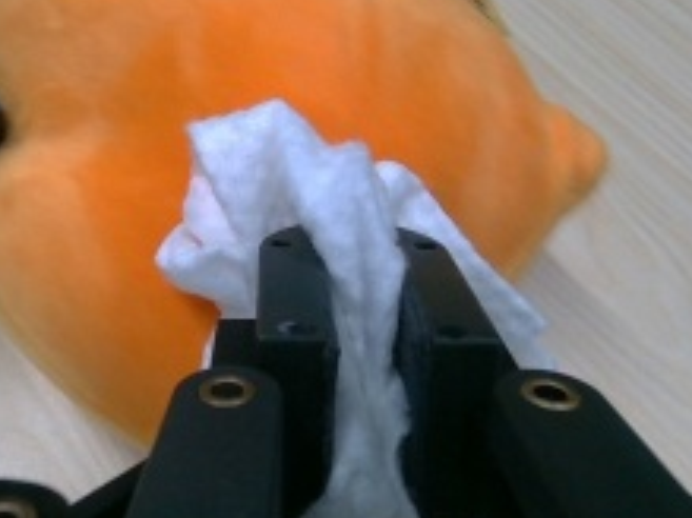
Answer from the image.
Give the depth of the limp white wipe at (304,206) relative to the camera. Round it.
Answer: 9 cm
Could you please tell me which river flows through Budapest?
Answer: The Danube.
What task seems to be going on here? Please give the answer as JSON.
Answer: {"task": "holding a white wipe over an orange soft-looking object, possibly to wipe it", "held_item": "white wipe"}
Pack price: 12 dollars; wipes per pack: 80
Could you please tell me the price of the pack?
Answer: The pack costs 12 dollars.
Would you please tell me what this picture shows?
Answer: The picture shows a black gripper pinching a white wipe in front of a plush-looking orange object on a light, wood-grained surface.
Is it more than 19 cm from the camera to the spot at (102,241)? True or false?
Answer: False
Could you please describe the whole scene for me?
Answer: A black gripper is holding a crumpled white cloth or wipe between its two jaws. Behind it is a rounded, soft-looking orange object, resting on a pale surface with a wood-like grain.
